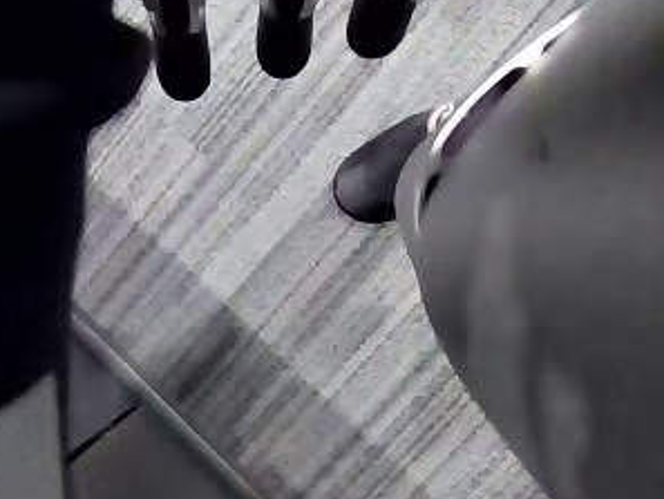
d_depth(pixel (551, 479), pixel (598, 189)) - 2.3 cm
d_depth(pixel (356, 139), pixel (61, 377)) - 52.4 cm
pixel (325, 238) z distance from camera - 60.3 cm
pixel (358, 162) depth - 57.8 cm
